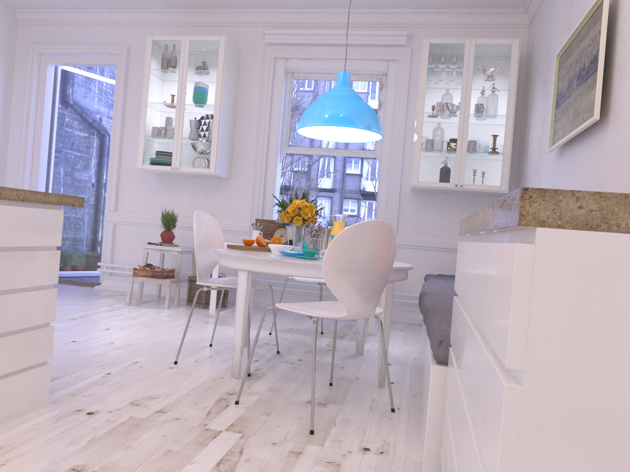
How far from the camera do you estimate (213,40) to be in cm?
513

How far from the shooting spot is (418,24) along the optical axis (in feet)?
16.9

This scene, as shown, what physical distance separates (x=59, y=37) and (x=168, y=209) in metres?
2.25

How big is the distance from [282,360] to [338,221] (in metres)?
0.89

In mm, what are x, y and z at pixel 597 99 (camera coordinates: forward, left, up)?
(2522, -1304, 630)

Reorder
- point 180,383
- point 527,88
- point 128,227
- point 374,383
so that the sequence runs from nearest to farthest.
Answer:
point 180,383 → point 374,383 → point 527,88 → point 128,227

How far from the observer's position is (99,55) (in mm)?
5830

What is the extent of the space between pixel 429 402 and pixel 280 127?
163 inches

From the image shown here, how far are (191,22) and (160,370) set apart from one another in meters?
4.03

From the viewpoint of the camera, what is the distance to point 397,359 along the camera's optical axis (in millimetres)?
3489

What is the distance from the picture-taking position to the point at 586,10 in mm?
3088

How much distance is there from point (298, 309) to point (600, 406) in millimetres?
1740

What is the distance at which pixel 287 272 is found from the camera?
2.63 metres

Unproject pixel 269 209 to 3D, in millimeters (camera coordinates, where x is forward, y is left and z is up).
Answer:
(5455, 452, 268)

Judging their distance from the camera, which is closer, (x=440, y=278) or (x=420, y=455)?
(x=420, y=455)

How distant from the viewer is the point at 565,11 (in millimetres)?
3604

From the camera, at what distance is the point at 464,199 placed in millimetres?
5060

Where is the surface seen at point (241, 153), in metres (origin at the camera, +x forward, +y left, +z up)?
(5.48, 0.74, 0.83)

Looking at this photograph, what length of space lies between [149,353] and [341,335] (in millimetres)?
1535

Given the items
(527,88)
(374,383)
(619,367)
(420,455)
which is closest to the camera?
(619,367)

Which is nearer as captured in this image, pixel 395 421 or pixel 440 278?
pixel 395 421

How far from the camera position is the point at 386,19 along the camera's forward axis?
5.20 m

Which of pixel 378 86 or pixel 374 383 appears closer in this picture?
pixel 374 383
